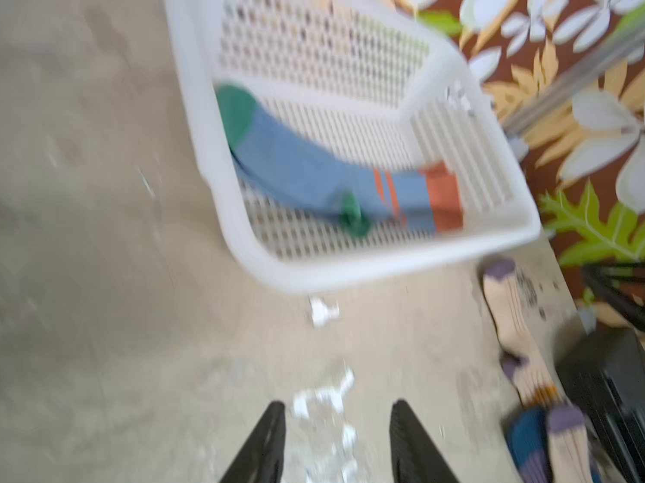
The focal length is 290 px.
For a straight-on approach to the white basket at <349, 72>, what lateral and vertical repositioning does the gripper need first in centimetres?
Right by 0.9 cm and up by 11.3 cm.

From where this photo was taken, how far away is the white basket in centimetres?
Around 34.4 cm.

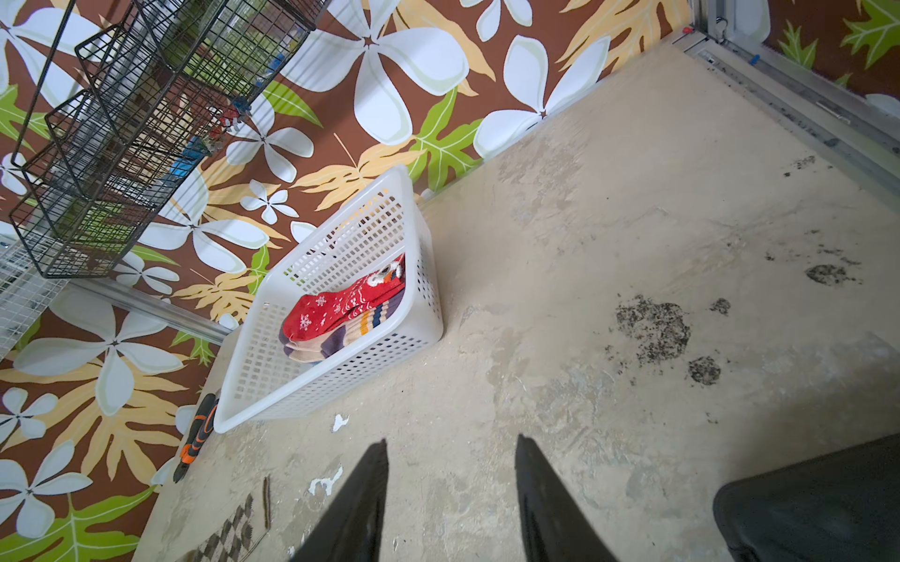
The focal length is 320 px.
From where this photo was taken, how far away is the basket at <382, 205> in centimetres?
Around 48.7 cm.

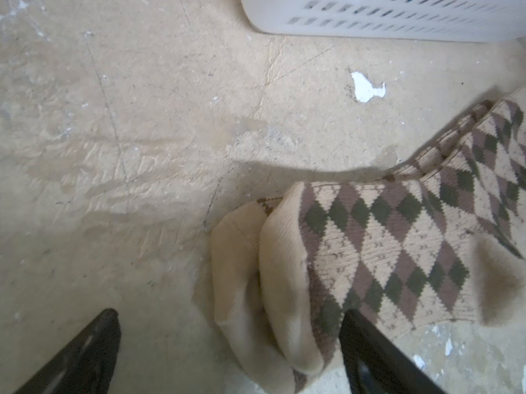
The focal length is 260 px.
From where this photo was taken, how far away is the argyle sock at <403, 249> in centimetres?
Around 14.1 cm.

